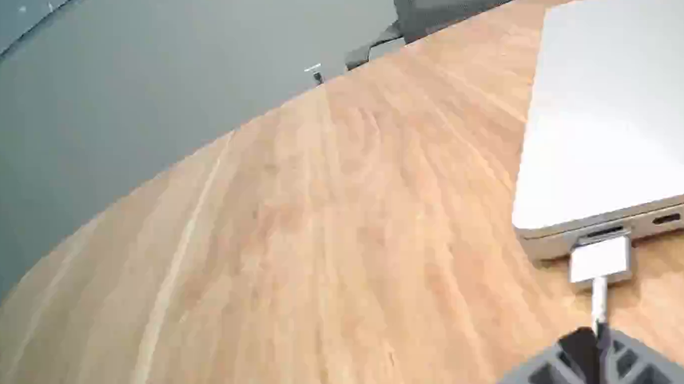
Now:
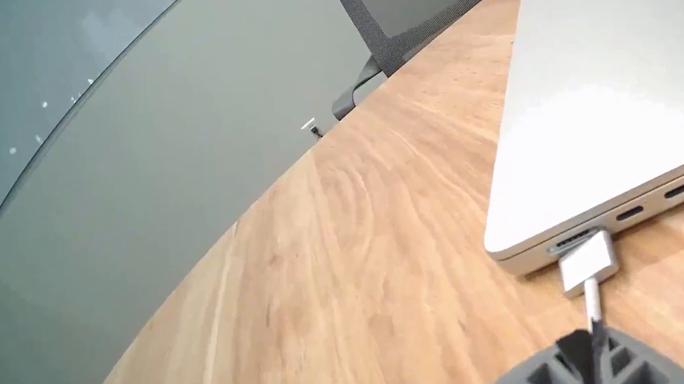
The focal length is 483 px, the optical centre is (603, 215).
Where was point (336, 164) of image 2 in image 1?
[349, 101]
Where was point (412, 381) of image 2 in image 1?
[393, 281]
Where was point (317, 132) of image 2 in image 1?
[320, 77]
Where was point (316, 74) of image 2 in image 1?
[335, 24]
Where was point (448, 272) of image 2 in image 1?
[445, 205]
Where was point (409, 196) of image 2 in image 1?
[420, 140]
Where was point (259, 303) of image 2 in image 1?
[248, 199]
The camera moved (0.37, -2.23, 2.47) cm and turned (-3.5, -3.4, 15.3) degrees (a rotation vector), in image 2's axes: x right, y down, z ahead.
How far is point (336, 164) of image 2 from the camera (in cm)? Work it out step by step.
In image 1: (349, 101)
Lens distortion: too large to triangulate
Depth by eye ~ 37.3 cm
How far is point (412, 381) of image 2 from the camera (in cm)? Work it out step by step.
In image 1: (393, 281)
Lens distortion: small
Without the rotation = (393, 281) rotated by (3.5, 3.4, -15.3) degrees = (448, 298)
Shift in y = 298 - 381 = -83 px
Pixels from centre = 298 - 215 = 83 px
Depth = (focal length * move down - pixels from centre * move ahead) / shift = (483 * (-2.23) - 83 * 2.47) / (-83) = (-1077.09 - 205.01) / (-83) = -1282.1 / (-83) = 15.4 cm
